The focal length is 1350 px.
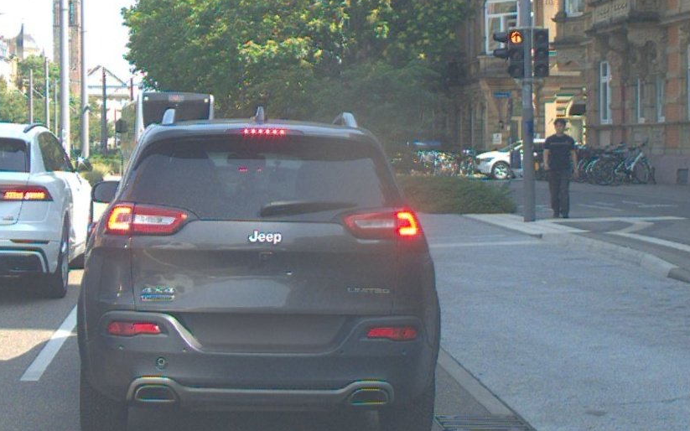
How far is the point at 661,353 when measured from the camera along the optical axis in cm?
978

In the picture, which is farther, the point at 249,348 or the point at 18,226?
the point at 18,226

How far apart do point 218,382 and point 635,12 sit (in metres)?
35.2

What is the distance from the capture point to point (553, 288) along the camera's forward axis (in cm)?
1381

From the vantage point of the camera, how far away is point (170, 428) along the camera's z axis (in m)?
6.36

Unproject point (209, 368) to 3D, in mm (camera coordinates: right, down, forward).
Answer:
(-630, 676, 6295)

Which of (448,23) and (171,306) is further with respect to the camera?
(448,23)

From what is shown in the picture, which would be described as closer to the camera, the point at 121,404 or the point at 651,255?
the point at 121,404

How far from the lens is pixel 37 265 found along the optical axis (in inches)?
488

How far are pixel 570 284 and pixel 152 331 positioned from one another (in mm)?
8460

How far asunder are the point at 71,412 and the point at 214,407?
1525mm

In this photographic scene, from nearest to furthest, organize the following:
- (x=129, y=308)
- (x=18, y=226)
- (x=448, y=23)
(x=129, y=308), (x=18, y=226), (x=448, y=23)

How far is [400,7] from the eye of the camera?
242ft

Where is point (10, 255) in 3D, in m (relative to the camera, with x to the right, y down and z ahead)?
(-3.07, 0.36, 12.28)

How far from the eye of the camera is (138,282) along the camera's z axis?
6298 millimetres

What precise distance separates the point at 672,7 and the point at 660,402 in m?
32.3

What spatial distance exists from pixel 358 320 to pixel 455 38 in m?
66.7

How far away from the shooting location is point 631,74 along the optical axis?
43369 mm

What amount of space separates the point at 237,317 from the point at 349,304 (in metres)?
0.53

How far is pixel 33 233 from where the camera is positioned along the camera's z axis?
12.3m

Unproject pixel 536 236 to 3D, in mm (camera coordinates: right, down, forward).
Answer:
(2742, 280, 19894)

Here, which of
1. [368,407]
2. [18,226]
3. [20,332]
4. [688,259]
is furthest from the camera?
[688,259]

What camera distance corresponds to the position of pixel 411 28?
63.4 m
